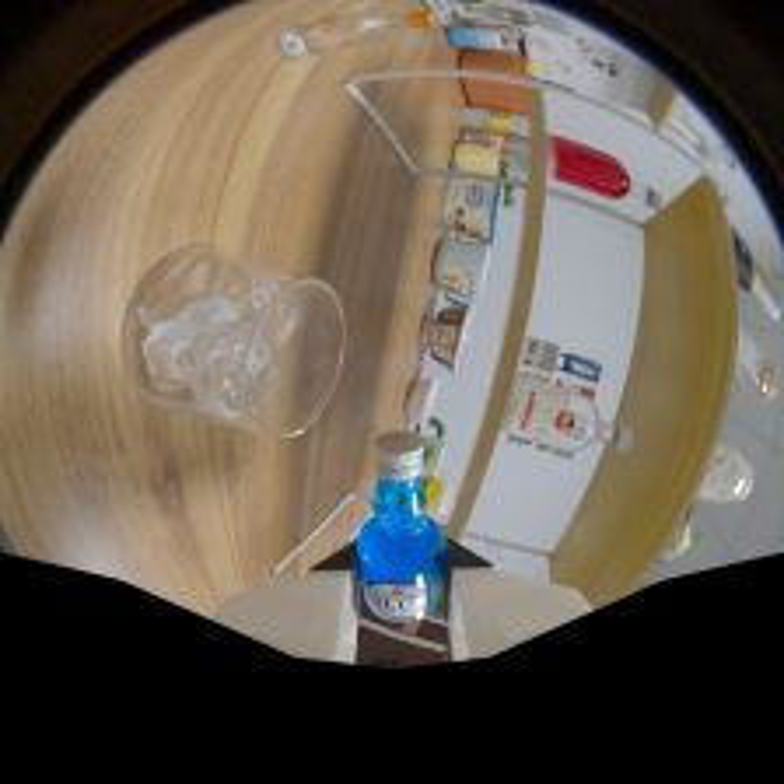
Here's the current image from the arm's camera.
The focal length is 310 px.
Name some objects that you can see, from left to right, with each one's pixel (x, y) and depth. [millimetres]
- clear glass with ice: [204, 334], 90 mm
- clear glass bottle: [547, 414], 166 mm

